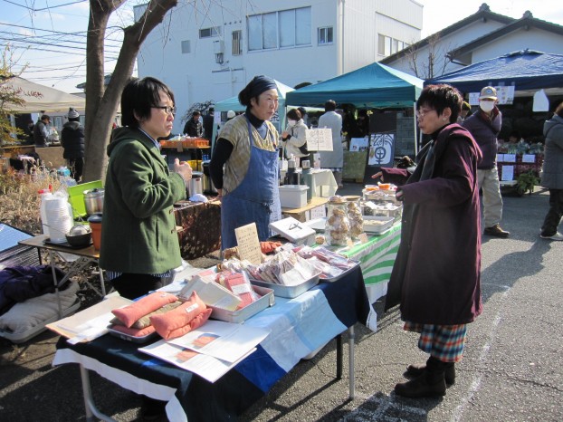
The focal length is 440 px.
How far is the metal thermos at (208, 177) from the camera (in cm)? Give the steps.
Edges: (208, 160), (210, 194)
True size across the view ~ 40.3 cm
Size in pixels = sqrt((210 - 208)**2 + (194 - 160)**2) = 34 px
Depth = focal length * true size / size in pixels = 440 * 40.3 / 34 = 521.5 cm
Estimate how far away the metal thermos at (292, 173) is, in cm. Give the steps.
Edges: (292, 158), (290, 184)
True size across the view ~ 25.4 cm
Size in pixels = sqrt((292 - 290)**2 + (184 - 158)**2) = 26 px
Depth = focal length * true size / size in pixels = 440 * 25.4 / 26 = 429.8 cm
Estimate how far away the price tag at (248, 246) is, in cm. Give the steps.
Edges: (244, 225), (253, 264)
True size across the view ~ 20.7 cm
Size in pixels = sqrt((253 - 244)**2 + (264 - 225)**2) = 40 px
Depth = focal length * true size / size in pixels = 440 * 20.7 / 40 = 227.7 cm
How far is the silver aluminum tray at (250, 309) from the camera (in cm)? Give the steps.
Edges: (216, 319), (272, 289)
True size across the view ~ 24.7 cm
Size in pixels = sqrt((272 - 216)**2 + (319 - 289)**2) = 64 px
Depth = focal length * true size / size in pixels = 440 * 24.7 / 64 = 169.8 cm
